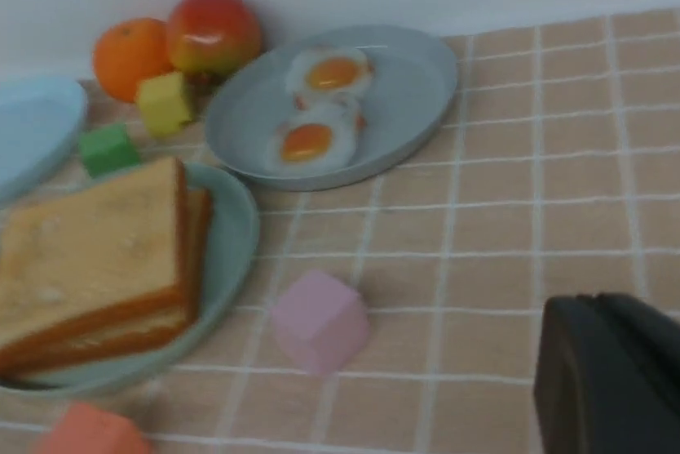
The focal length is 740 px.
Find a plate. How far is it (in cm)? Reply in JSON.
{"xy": [409, 95], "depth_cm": 53.1}
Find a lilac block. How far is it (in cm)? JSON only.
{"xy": [319, 316], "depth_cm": 35.6}
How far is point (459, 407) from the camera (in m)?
0.338
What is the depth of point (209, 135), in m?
0.533
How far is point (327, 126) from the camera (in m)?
0.509
